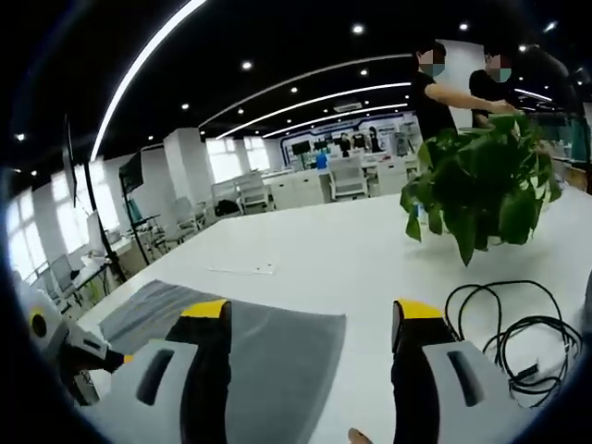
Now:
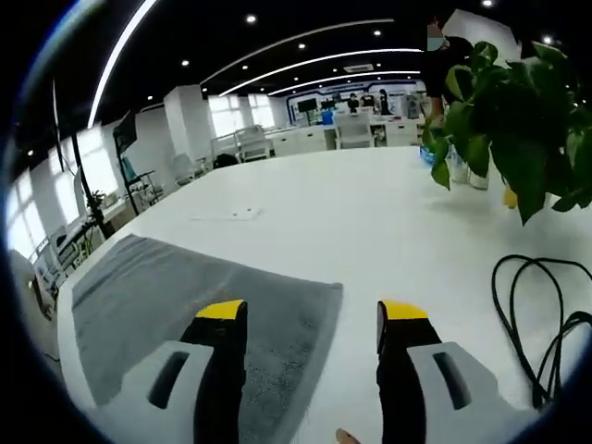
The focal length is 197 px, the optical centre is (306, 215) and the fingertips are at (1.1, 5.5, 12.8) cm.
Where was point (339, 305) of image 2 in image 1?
[344, 332]
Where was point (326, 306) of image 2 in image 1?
[334, 333]
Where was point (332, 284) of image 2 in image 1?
[338, 315]
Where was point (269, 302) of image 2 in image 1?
[291, 333]
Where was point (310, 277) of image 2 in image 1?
[322, 311]
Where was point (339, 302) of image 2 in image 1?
[344, 329]
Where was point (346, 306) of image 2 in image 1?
[349, 332]
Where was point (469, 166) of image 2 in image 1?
[430, 227]
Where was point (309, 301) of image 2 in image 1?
[321, 329]
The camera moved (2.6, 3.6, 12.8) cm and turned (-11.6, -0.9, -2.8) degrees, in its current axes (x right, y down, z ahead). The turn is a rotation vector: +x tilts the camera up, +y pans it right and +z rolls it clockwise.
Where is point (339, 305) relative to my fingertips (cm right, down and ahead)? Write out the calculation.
Match in image 1: (344, 332)
Lens distortion: too large to triangulate
Depth: about 17.7 cm
Right of the camera: about 3.3 cm
Down from the camera: about 8.8 cm
From the fingertips = (right, down, depth) - fingertips = (3.3, 8.8, 17.7) - (1.1, 5.5, 12.8) = (2.2, 3.3, 4.9) cm
Between the fingers? no
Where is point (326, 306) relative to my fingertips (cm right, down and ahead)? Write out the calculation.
Match in image 1: (334, 333)
Lens distortion: too large to triangulate
Depth: about 18.0 cm
Right of the camera: about 2.0 cm
Down from the camera: about 9.0 cm
From the fingertips = (right, down, depth) - fingertips = (2.0, 9.0, 18.0) - (1.1, 5.5, 12.8) = (0.9, 3.5, 5.2) cm
Between the fingers? no
